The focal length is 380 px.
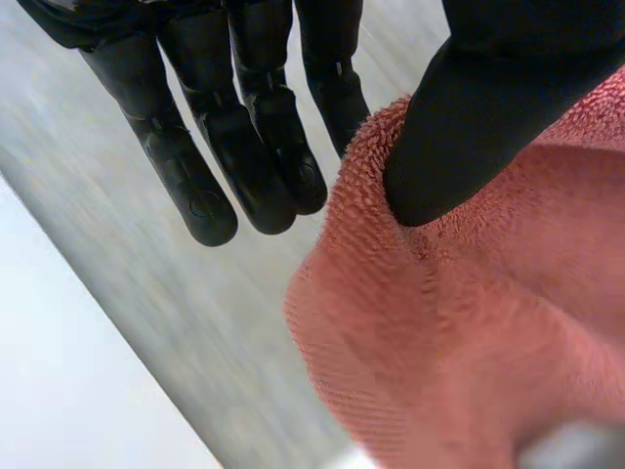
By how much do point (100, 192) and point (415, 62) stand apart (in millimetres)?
519

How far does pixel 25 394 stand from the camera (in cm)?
47.5

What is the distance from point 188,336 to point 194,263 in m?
0.11

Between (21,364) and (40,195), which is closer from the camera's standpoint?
(21,364)

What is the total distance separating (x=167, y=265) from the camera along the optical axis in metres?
0.58

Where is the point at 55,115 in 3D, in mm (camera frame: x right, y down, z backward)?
(-401, -190, -590)

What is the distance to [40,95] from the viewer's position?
59.0cm

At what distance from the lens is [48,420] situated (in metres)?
0.48

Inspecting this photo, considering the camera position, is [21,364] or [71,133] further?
[71,133]

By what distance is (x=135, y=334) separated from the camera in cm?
58.5

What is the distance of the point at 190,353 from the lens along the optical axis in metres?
0.58

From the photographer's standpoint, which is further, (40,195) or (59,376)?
(40,195)

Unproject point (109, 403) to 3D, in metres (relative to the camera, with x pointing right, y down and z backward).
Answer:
(-0.280, 0.227, -0.522)

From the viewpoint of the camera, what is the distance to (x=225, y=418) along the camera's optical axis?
580 millimetres

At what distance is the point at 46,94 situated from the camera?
590mm

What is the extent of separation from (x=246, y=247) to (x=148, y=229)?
0.506 ft

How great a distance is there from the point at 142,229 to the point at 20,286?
0.574 feet

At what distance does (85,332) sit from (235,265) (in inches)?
9.27

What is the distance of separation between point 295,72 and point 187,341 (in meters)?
0.44

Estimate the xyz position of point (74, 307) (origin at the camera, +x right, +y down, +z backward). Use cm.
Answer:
(-35.0, 10.2, -55.7)

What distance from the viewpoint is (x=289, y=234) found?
0.58 m
